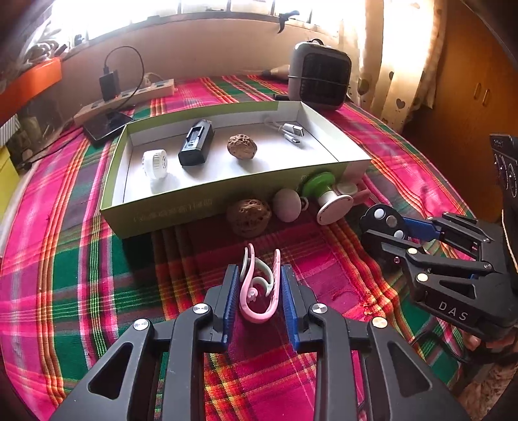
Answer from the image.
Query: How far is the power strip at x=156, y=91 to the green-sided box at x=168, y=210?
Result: ~36.0 cm
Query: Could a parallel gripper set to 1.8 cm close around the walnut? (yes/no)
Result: No
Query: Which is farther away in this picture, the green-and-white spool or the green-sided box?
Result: The green-and-white spool
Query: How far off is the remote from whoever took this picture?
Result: ~14.6 cm
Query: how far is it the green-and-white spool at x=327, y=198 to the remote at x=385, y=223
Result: ~5.8 cm
